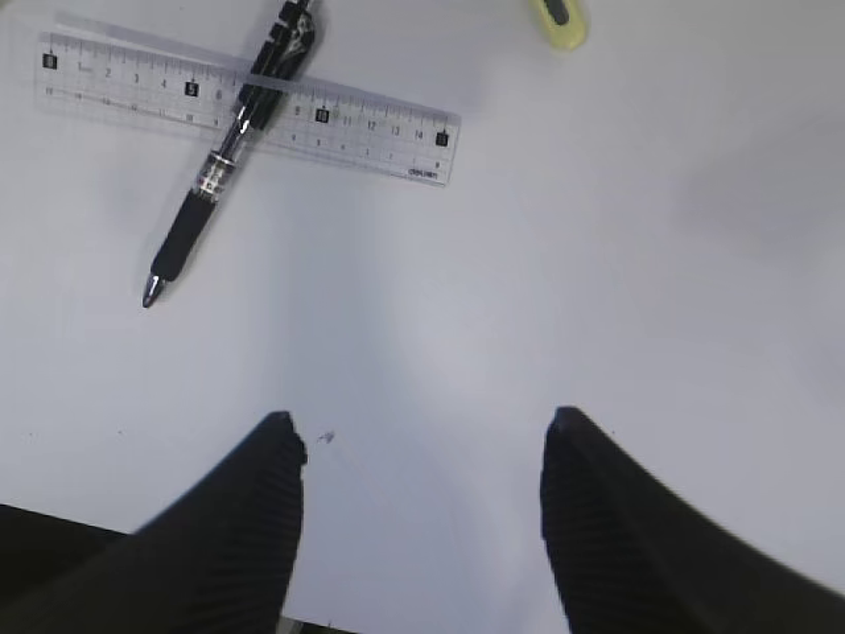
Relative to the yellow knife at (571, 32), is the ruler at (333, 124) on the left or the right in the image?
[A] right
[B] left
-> B
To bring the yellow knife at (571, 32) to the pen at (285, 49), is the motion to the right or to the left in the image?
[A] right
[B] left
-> B
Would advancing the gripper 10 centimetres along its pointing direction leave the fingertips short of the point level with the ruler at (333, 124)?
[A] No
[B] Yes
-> B
